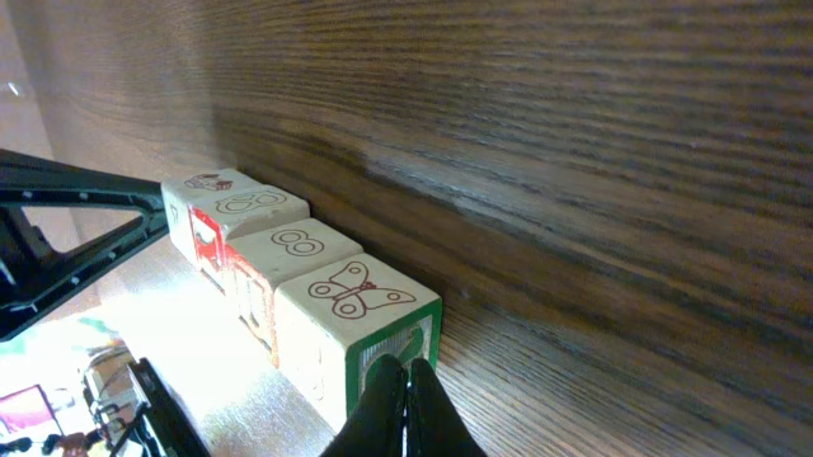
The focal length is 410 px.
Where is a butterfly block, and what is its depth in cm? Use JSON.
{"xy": [357, 312], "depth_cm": 9.4}
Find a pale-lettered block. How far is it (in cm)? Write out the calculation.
Pixel: (281, 253)
Edges: (241, 317), (315, 220)
Apparent size = √((315 - 241)² + (317 - 220)²) = 122 px
Actual size ≈ 3.7 cm
Depth = focal length · actual size / apparent size = 410 · 3.7 / 122 = 12.4 cm
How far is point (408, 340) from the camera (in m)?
0.10
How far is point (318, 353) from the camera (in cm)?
9.2
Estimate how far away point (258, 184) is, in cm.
15.9
